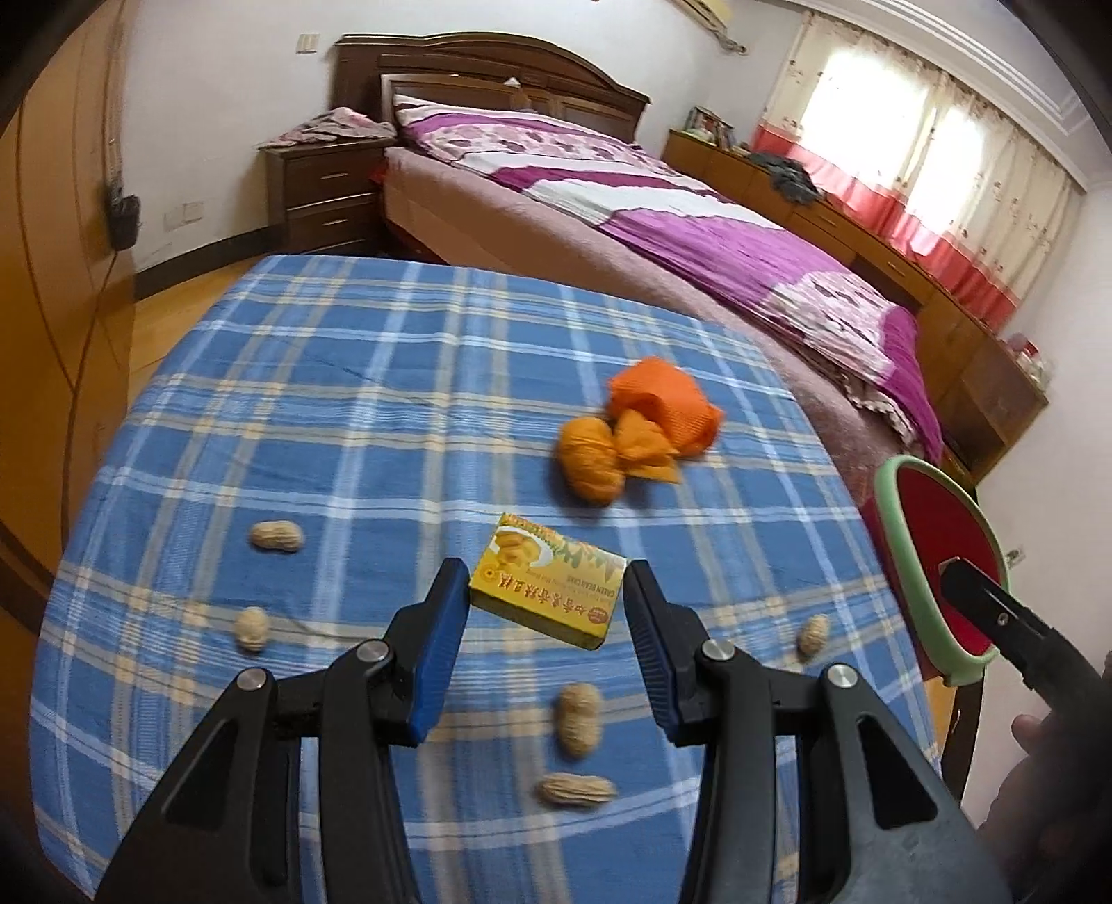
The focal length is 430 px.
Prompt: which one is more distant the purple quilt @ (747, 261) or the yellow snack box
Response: purple quilt

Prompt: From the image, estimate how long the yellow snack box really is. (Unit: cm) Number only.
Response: 3.9

